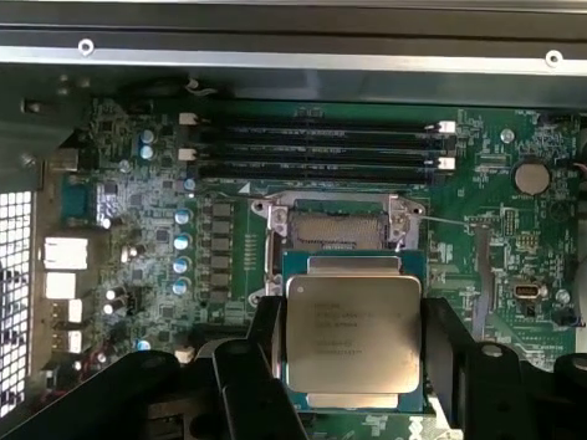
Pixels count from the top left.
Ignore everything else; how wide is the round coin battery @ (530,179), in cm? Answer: Around 2.2cm, I'd say.
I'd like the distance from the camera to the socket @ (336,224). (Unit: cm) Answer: The socket @ (336,224) sits about 28.8cm away.
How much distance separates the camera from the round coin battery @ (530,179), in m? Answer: Roughly 0.286m.
